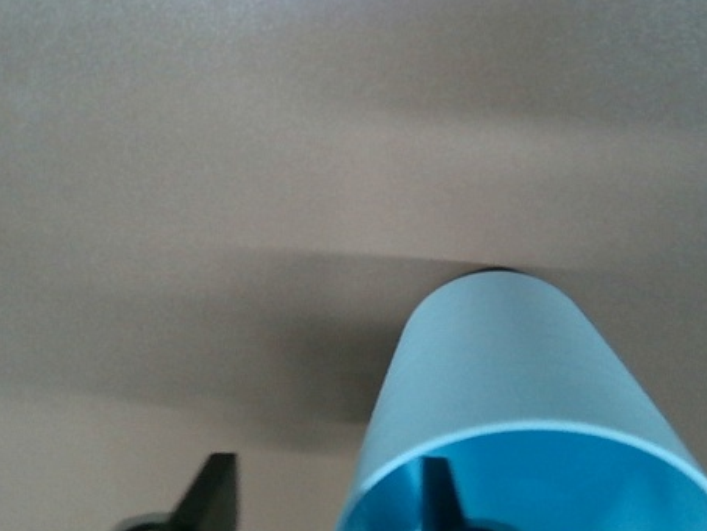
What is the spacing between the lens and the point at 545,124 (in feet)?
0.52

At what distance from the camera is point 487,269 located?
17.7cm

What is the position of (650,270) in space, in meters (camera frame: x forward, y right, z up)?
(0.173, 0.086, -0.002)

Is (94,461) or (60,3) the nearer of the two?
(60,3)

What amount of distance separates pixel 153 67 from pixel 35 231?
65 millimetres

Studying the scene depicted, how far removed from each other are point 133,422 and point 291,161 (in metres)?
0.11

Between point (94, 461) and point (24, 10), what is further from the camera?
point (94, 461)

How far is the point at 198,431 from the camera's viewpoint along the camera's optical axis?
0.21 metres

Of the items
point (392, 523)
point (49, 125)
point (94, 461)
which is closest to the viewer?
point (392, 523)

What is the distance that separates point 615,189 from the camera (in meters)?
0.16

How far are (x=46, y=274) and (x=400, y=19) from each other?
0.13 meters

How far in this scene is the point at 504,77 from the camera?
15.4 cm

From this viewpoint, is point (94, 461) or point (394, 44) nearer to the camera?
point (394, 44)

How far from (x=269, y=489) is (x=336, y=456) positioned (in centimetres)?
3.1

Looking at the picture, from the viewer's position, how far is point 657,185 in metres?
0.16

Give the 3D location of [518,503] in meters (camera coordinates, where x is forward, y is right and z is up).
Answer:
(0.169, 0.047, -0.068)

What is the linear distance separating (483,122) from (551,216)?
0.03 meters

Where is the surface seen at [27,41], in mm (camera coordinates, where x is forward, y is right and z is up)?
(161, -86, 59)

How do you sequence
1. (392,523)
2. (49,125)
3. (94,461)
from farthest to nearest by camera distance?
(94,461), (49,125), (392,523)

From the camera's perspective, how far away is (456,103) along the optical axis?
15.8 cm

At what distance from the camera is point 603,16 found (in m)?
0.15

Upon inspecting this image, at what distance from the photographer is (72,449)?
0.729 feet

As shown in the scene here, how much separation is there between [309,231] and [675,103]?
0.10 m
